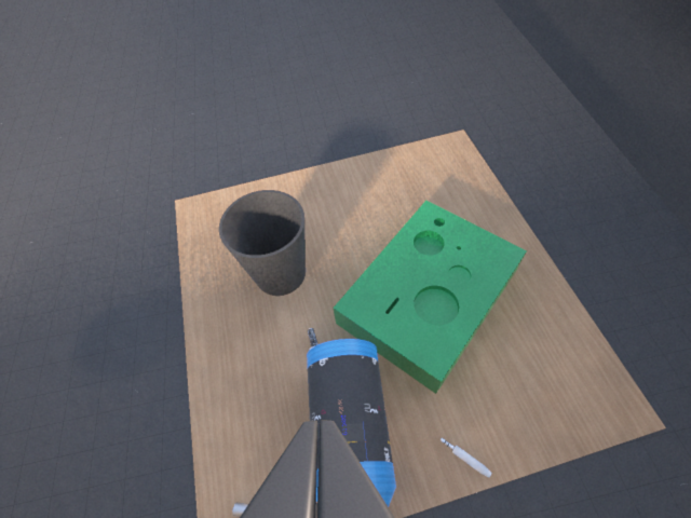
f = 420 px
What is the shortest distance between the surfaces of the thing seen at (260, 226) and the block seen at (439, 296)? Roughly 5.9cm.
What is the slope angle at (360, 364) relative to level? Roughly 29 deg.
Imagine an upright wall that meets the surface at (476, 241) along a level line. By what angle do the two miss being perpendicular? Roughly 0 deg.
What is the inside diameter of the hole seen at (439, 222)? Roughly 1.3cm.
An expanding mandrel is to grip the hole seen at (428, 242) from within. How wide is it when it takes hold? Roughly 3.4cm.
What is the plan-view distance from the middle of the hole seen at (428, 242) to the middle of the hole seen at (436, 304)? Roughly 7.8cm.
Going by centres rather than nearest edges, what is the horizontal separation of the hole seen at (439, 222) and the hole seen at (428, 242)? Roughly 3.2cm.
